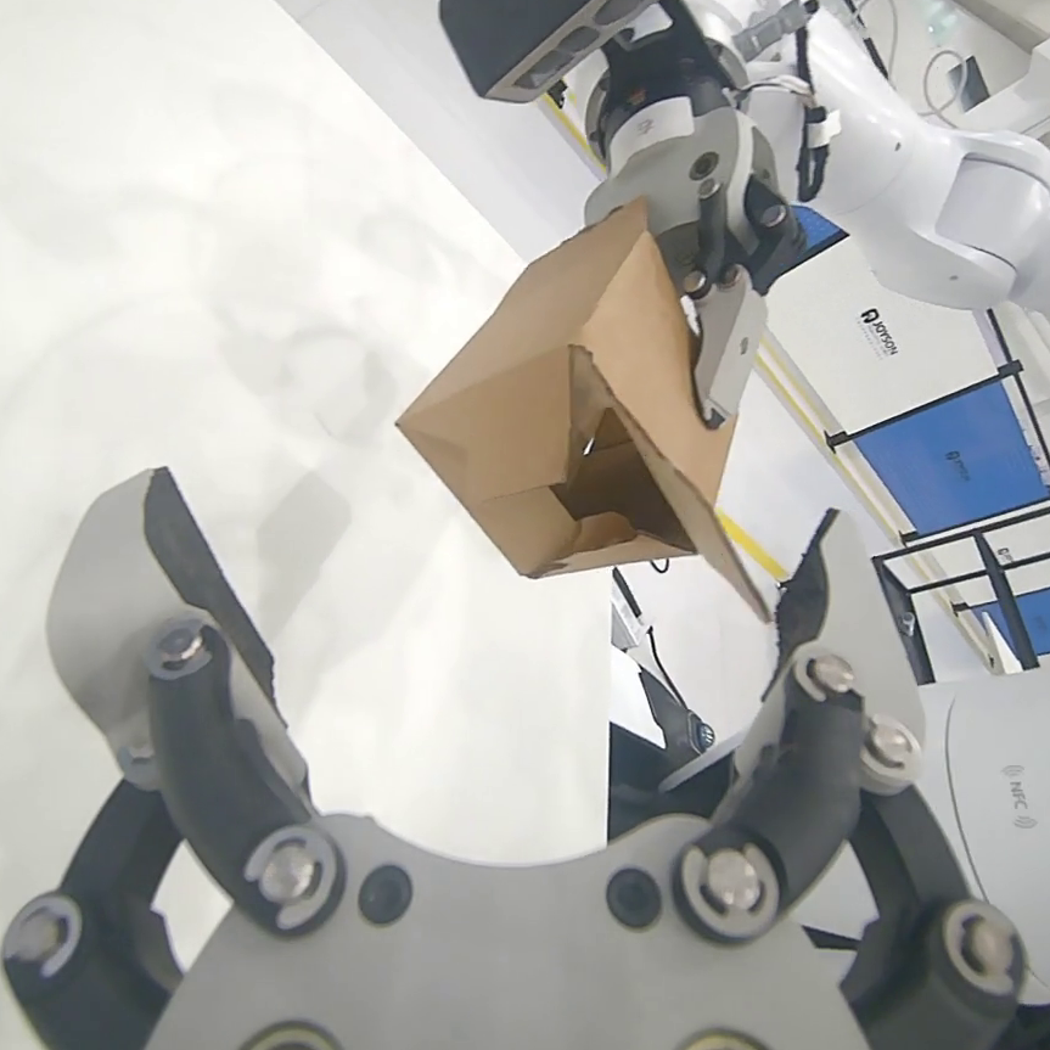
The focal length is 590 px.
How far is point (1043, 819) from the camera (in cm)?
32.6
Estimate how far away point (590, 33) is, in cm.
16.6
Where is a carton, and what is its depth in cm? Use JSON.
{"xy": [548, 382], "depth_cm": 15.7}
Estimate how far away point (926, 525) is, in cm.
442.5
